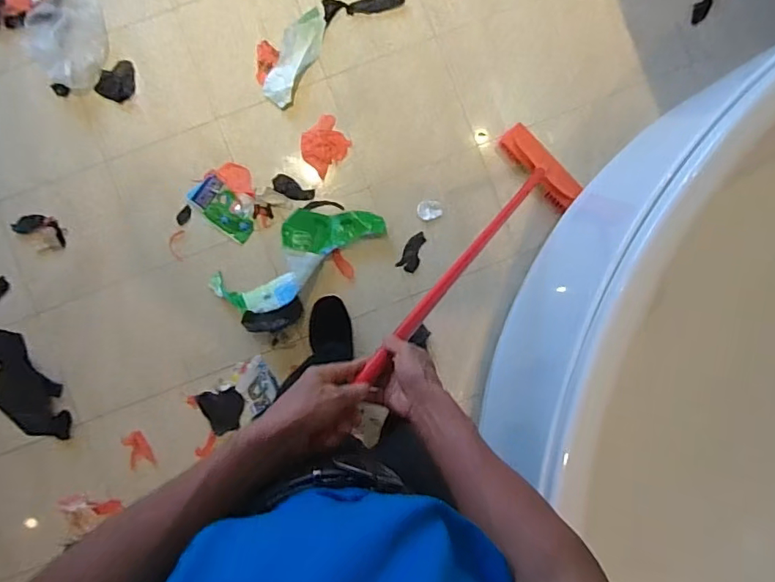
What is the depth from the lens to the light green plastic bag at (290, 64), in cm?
130.3
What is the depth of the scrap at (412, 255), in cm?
132.9
